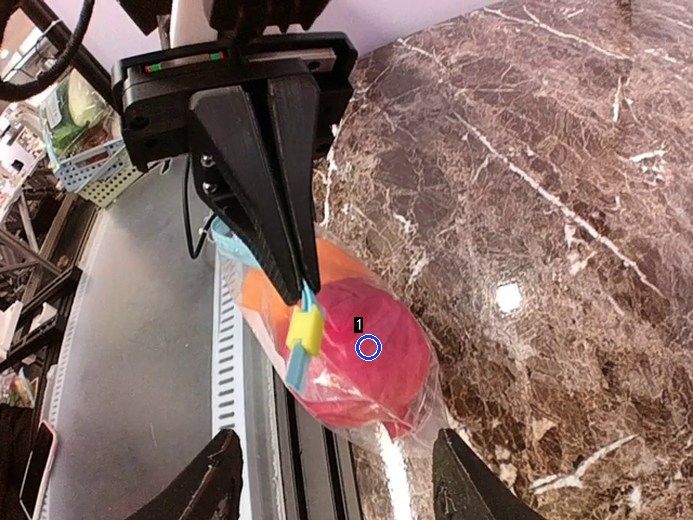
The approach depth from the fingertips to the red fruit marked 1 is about 5.6 cm.
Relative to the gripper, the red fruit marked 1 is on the right.
